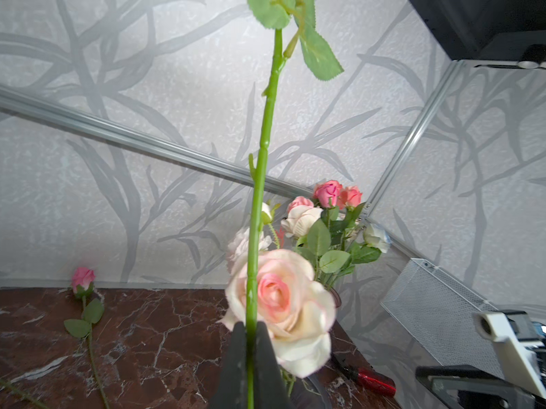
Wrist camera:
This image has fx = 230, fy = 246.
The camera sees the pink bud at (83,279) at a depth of fifty-one centimetres.
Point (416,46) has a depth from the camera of seventy-four centimetres.
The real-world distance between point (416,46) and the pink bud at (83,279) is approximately one hundred eleven centimetres.
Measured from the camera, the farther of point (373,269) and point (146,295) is point (373,269).
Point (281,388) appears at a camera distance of six centimetres.
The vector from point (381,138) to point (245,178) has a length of fifty-four centimetres.
